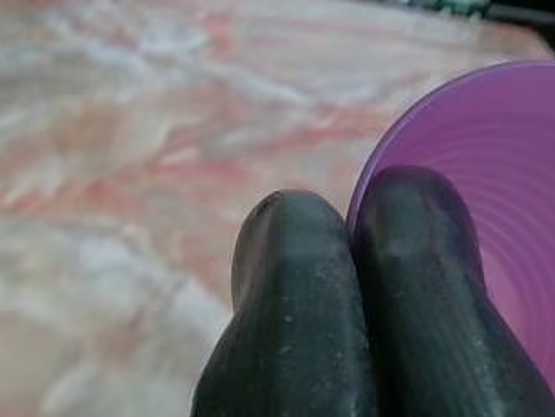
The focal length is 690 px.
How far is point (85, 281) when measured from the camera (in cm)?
32.1

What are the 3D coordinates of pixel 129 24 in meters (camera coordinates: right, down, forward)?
(-0.141, -0.176, 0.657)

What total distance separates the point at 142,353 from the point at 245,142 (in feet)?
0.685

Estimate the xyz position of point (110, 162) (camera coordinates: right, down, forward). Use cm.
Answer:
(-10.0, -2.8, 41.9)

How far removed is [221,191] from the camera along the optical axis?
0.406 m

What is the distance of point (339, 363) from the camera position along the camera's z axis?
0.063m

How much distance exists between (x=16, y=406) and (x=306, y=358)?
225 mm

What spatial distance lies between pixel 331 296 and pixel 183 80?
49.8cm

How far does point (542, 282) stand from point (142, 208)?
267 millimetres

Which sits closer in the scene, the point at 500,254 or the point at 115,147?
the point at 500,254

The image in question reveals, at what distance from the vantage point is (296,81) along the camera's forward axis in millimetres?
580

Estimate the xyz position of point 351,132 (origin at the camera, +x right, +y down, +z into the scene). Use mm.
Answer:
(55, -56, 503)

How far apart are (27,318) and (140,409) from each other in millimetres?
69

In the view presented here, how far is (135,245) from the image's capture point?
349mm

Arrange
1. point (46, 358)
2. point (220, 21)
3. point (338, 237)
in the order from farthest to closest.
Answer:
point (220, 21) → point (46, 358) → point (338, 237)

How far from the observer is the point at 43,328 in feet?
0.960

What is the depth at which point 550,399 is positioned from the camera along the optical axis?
0.209 feet

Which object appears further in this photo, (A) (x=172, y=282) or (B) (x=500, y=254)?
(A) (x=172, y=282)

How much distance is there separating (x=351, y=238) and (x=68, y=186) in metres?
0.321

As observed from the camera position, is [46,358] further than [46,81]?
No

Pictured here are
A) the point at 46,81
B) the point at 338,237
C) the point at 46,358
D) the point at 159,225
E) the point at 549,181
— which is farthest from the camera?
the point at 46,81

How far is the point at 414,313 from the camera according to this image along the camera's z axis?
70mm

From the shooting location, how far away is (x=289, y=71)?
1.965 ft
